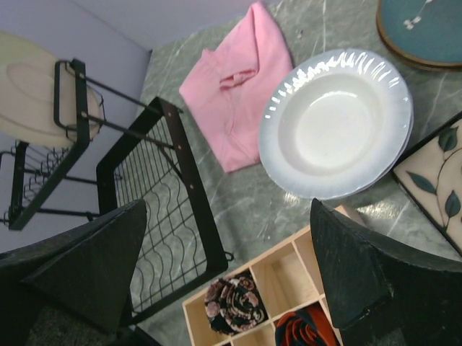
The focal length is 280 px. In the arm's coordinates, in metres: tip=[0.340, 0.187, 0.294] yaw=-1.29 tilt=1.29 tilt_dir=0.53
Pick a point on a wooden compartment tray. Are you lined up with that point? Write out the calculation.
Wooden compartment tray: at (286, 274)
Spot straight below the gripper: (377, 241)
Gap right in the image ≈ -0.130 m
Gap up in the image ≈ -0.040 m
Image right, in the arm's axes = (cos(yaw), sin(yaw)) = (cos(-1.29), sin(-1.29)) = (0.277, -0.961)
Image up, in the arm's axes = (-sin(yaw), cos(yaw)) = (0.961, 0.277)
Move = gap right × image right + gap up × image up = -0.130 × (0.277, -0.961) + (-0.040) × (0.961, 0.277) = (-0.074, 0.114) m
New position = tip + move = (0.340, 0.187) + (-0.074, 0.114) = (0.266, 0.301) m
Length of the move = √((-0.074)² + 0.114²) = 0.136 m
Lined up (within 0.02 m)? 0.136 ≥ 0.02, so no
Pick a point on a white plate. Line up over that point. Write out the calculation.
White plate: at (336, 125)
Spot straight below the gripper: (377, 241)
Gap right in the image ≈ -0.026 m
Gap up in the image ≈ 0.159 m
Image right, in the arm's axes = (cos(yaw), sin(yaw)) = (cos(-1.29), sin(-1.29)) = (0.277, -0.961)
Image up, in the arm's axes = (-sin(yaw), cos(yaw)) = (0.961, 0.277)
Move = gap right × image right + gap up × image up = -0.026 × (0.277, -0.961) + 0.159 × (0.961, 0.277) = (0.146, 0.069) m
New position = tip + move = (0.340, 0.187) + (0.146, 0.069) = (0.486, 0.256) m
Length of the move = √(0.146² + 0.069²) = 0.161 m
Already lined up (within 0.02 m)? 0.161 ≥ 0.02, so no
